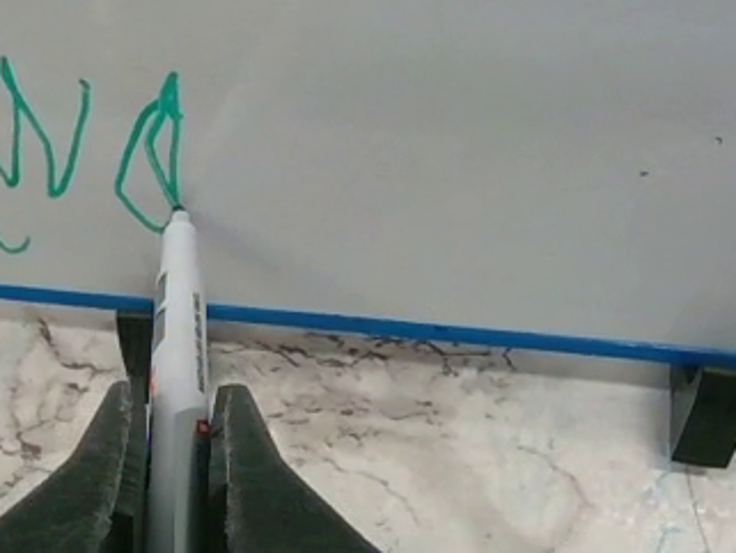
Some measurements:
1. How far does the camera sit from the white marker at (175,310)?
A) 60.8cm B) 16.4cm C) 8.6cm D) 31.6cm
B) 16.4cm
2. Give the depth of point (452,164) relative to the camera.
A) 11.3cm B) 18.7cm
B) 18.7cm
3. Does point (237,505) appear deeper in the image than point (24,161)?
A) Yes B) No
B) No
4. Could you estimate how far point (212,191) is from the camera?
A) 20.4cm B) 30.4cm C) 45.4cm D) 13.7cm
A) 20.4cm
